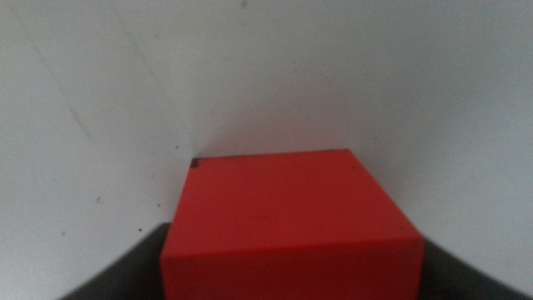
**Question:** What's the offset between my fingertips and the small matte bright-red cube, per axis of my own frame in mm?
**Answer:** 2 mm right, 24 mm up and 26 mm back

